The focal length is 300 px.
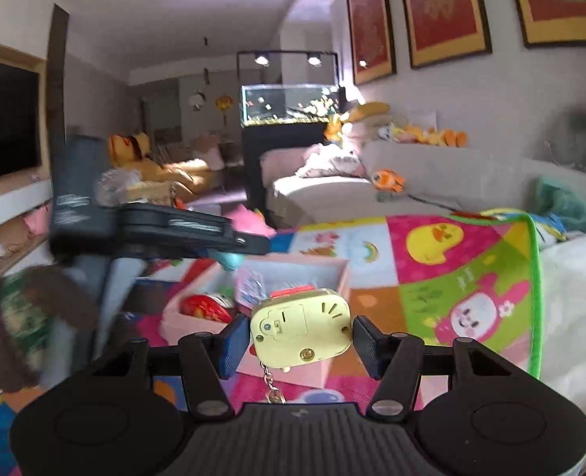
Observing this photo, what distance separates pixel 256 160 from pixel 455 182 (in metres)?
1.733

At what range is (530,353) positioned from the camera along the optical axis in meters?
0.214

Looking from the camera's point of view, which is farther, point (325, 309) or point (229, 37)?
point (229, 37)

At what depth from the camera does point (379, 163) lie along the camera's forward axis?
5.927 ft

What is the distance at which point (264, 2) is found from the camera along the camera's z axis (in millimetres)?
2808

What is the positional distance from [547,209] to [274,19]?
4.115m

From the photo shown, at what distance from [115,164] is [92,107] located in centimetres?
213.1

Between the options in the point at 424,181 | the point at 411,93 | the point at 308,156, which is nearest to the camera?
the point at 424,181

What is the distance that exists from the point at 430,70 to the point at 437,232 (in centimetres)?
147.2

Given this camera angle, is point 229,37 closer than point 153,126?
Yes

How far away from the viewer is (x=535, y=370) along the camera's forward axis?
0.646 feet

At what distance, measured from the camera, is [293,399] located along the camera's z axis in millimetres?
275

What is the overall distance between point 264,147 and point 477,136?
5.648 feet

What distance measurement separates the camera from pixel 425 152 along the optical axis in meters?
1.366

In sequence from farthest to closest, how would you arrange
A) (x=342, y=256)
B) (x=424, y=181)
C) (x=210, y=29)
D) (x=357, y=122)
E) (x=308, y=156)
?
(x=210, y=29) → (x=308, y=156) → (x=357, y=122) → (x=424, y=181) → (x=342, y=256)

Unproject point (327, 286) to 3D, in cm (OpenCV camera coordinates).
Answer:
(5.3, 7.3, 44.6)

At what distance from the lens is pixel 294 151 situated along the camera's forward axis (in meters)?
2.346

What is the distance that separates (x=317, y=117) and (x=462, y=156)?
1.716m

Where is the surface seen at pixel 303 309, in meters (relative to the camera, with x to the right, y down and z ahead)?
(0.004, 0.030, 0.120)

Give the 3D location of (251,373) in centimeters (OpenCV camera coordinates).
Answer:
(-4.8, 15.2, 30.8)

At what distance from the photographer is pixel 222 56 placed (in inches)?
184.58

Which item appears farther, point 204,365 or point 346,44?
point 346,44

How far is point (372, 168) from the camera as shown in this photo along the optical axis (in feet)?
6.235
